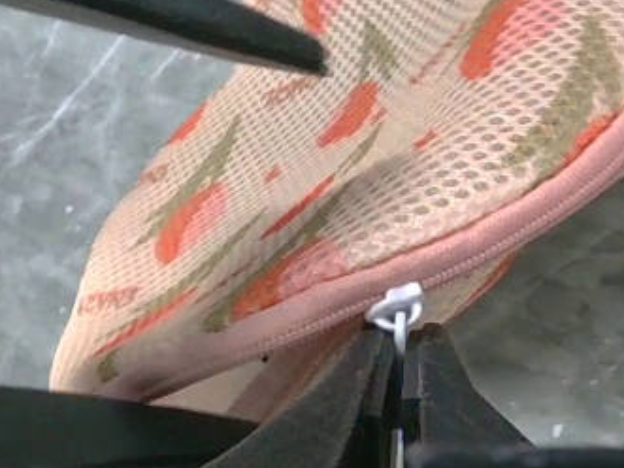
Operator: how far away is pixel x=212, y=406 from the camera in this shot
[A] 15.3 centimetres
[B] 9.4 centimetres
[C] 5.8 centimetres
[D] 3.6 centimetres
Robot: A
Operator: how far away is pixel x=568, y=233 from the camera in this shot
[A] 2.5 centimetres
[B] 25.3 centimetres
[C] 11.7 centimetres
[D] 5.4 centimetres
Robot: B
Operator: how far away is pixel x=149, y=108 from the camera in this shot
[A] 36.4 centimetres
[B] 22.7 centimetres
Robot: A
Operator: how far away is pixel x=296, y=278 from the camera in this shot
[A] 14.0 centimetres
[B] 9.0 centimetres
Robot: A
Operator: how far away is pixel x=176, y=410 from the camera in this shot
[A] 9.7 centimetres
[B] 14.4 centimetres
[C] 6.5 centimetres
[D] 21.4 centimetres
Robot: B
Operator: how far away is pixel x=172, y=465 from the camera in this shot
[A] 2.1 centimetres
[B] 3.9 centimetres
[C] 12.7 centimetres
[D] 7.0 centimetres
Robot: C
